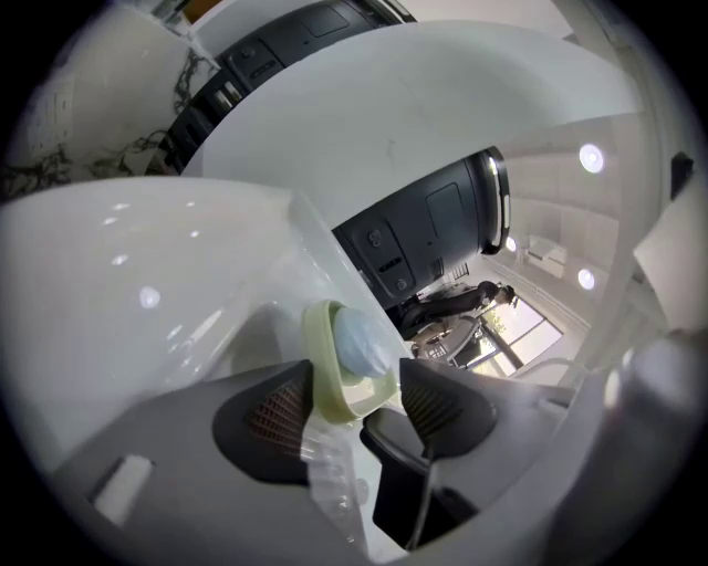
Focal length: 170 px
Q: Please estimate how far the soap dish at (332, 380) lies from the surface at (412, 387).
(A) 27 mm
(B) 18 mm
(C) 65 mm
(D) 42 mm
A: D
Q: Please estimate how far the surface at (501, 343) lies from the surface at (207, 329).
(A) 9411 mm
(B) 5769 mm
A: B
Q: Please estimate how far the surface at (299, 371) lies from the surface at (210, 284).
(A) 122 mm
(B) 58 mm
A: B
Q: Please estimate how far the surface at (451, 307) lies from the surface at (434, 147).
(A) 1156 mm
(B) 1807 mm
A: A
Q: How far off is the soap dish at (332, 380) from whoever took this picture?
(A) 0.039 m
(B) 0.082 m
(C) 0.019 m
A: B
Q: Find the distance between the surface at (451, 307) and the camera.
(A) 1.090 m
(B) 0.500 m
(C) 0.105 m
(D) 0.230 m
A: A
